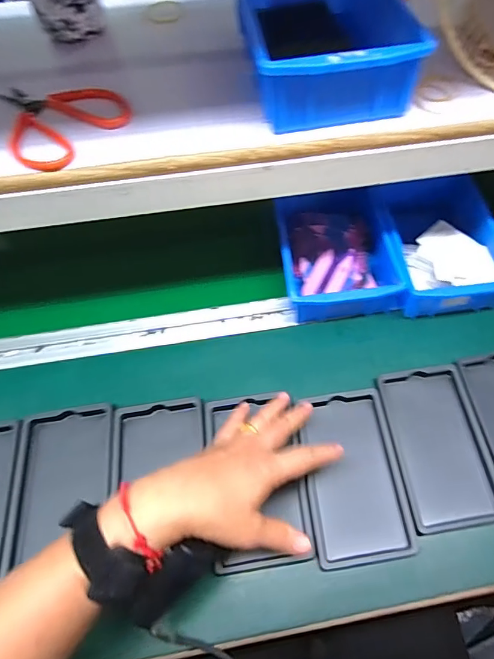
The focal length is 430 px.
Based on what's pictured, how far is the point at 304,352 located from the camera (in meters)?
0.521

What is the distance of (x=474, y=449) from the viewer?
1.407ft

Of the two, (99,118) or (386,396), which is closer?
(99,118)

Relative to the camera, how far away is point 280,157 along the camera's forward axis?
0.359 meters

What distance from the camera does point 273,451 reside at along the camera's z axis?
0.371m

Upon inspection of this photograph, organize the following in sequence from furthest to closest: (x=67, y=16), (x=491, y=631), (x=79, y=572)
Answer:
(x=491, y=631) → (x=67, y=16) → (x=79, y=572)

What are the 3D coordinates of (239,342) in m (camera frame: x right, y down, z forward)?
(-0.005, 0.015, 0.530)

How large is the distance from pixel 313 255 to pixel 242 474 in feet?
1.004

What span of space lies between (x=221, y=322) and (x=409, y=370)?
0.231 metres

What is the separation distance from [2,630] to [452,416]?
0.414 m

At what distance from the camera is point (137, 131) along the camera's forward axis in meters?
0.374

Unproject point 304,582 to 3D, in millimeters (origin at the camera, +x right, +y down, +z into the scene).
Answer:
(55, 226, 397)

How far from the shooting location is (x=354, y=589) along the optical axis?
0.393 meters

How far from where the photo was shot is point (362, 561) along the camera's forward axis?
0.402 metres

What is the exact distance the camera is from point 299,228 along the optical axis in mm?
576

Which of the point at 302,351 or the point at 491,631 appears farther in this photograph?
the point at 491,631

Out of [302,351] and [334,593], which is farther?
[302,351]

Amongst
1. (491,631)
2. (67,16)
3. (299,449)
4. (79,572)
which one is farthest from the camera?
(491,631)

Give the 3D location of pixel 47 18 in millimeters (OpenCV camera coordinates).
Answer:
(-189, -301, 427)

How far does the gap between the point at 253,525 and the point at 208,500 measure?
42mm

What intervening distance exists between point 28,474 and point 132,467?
0.337ft

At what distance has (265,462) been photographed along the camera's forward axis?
0.354 metres

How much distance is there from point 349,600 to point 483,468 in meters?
0.180
